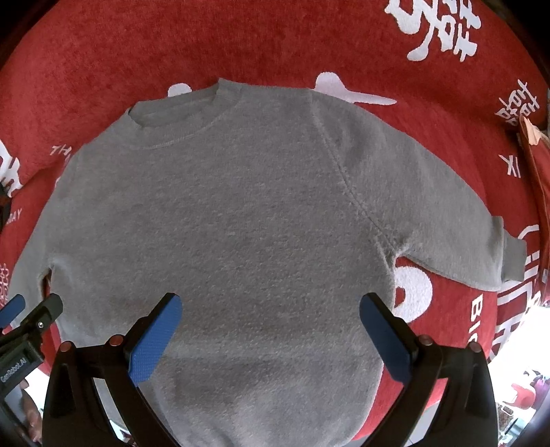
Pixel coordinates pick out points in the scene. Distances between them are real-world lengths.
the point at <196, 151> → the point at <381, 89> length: 26.0 cm
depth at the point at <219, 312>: 16.6 cm
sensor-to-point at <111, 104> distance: 18.9 cm
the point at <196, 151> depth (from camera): 19.7 cm
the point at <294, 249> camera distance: 17.7 cm
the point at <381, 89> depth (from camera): 21.5 cm
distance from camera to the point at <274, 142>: 19.4 cm
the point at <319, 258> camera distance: 17.4 cm
